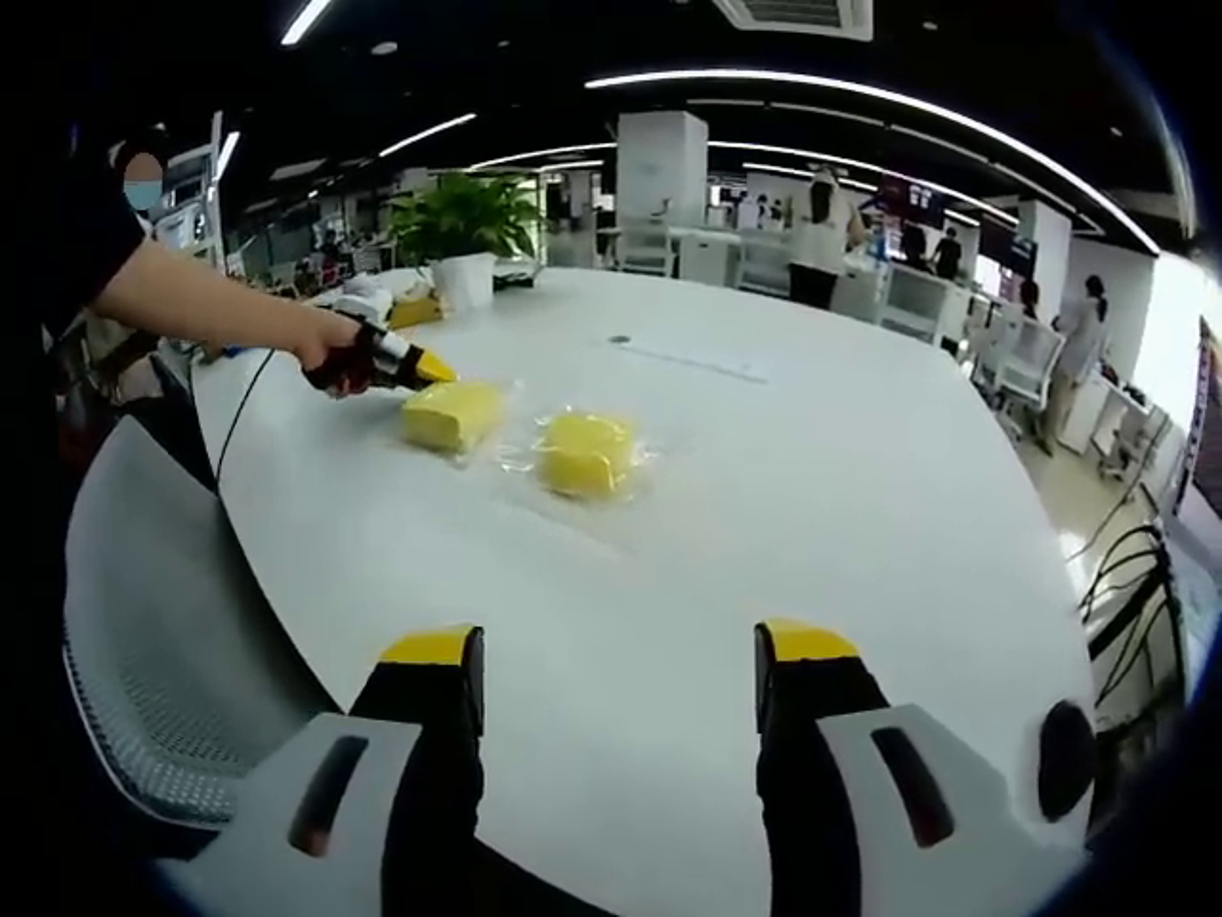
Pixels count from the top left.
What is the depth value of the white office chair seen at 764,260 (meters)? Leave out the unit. 2.812
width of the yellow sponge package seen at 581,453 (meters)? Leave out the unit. 0.076
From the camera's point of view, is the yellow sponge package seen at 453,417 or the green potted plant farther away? green potted plant
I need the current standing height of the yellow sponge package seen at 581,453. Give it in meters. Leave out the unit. 0.041
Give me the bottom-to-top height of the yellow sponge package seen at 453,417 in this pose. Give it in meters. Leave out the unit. 0.042
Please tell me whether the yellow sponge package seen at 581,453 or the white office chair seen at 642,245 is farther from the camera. white office chair
